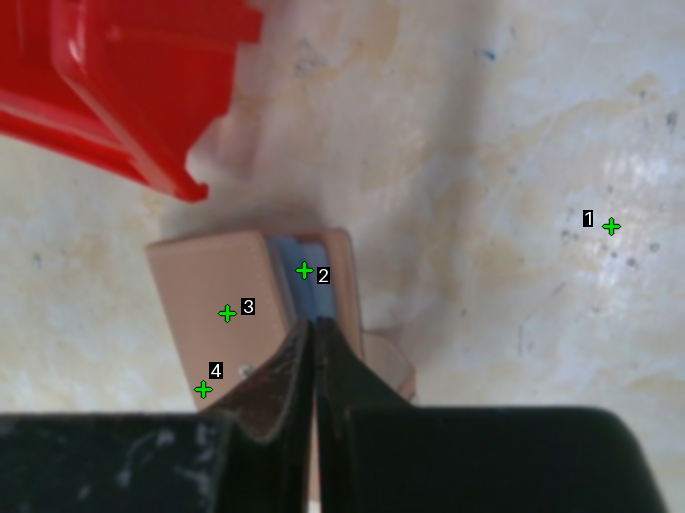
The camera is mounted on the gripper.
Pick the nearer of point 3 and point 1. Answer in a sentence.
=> The closer one is point 1.
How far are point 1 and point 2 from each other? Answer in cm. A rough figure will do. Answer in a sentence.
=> I'd say 10 cm.
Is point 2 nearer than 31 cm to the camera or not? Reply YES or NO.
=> YES
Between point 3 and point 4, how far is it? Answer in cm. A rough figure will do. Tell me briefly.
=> 4 cm
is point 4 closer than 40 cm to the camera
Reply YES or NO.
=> YES
